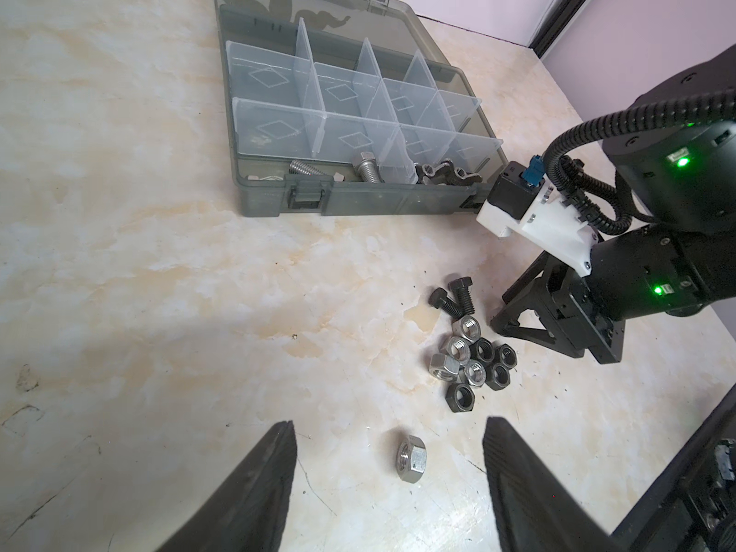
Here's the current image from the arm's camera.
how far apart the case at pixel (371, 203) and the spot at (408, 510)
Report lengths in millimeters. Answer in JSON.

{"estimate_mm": 227}

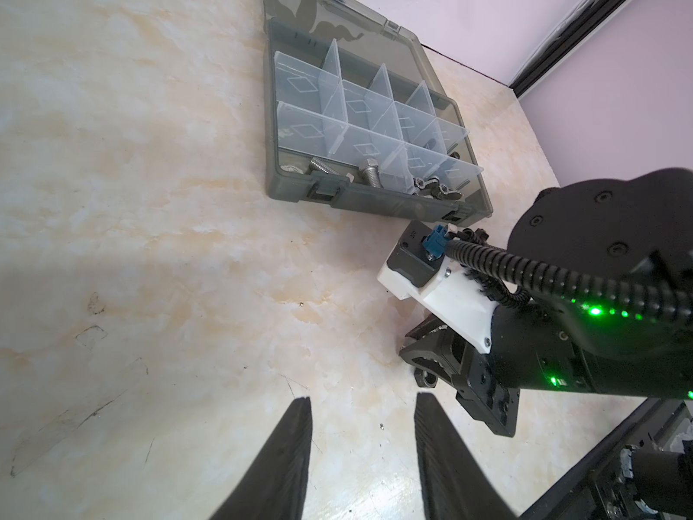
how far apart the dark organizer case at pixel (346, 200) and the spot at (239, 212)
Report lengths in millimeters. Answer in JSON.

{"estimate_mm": 106}

